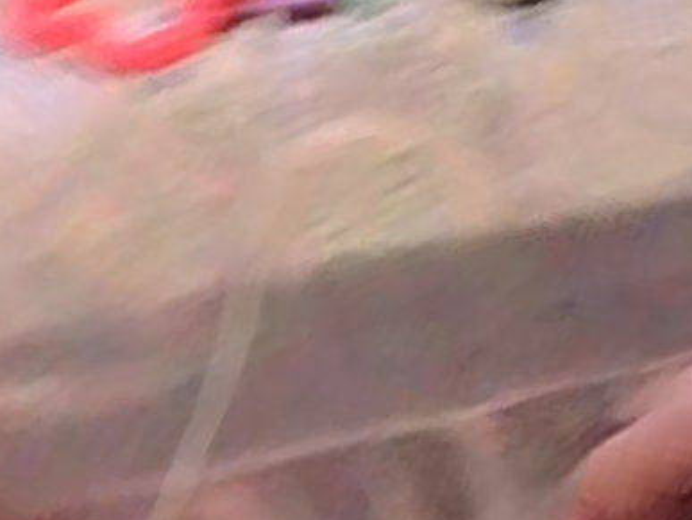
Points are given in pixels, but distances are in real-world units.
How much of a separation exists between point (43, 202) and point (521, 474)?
278 mm

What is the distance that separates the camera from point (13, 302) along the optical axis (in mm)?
611

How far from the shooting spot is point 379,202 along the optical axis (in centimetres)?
60.7

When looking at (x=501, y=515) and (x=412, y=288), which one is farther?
(x=501, y=515)

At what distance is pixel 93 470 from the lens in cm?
66.3

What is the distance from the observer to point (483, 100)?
619mm

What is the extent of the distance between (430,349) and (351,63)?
14.3 cm

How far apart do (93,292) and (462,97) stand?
18.7 centimetres

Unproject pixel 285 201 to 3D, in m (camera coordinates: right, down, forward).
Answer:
(-0.027, -0.027, 0.608)

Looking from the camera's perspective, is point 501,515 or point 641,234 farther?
point 501,515

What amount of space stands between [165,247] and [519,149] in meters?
0.17

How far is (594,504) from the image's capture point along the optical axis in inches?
15.47

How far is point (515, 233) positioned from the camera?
0.60 meters

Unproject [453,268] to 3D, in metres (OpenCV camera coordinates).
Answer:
(0.049, 0.004, 0.615)

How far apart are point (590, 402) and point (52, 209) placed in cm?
28.0

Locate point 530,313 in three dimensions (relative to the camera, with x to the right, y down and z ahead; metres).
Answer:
(0.089, 0.026, 0.639)

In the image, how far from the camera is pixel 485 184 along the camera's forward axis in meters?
0.61

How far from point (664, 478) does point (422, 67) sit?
29.2cm

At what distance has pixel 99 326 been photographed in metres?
0.62

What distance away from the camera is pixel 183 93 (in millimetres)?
633

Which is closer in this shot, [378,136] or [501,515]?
[378,136]
